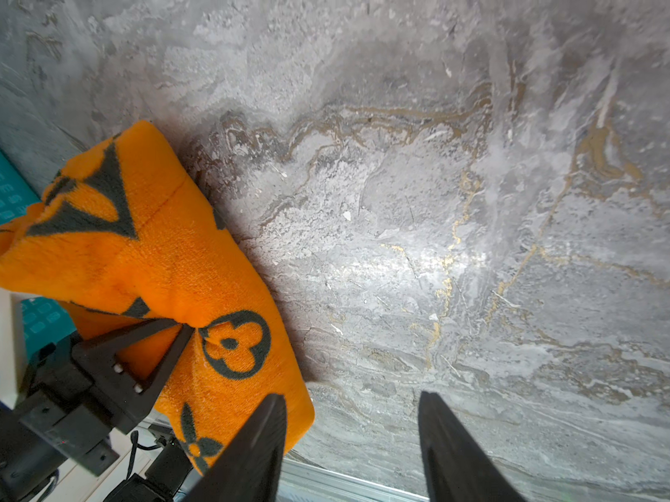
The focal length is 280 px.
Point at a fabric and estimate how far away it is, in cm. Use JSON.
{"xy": [123, 246], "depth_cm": 16.5}
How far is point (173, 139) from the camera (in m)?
0.192
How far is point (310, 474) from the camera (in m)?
0.397
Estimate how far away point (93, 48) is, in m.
0.178
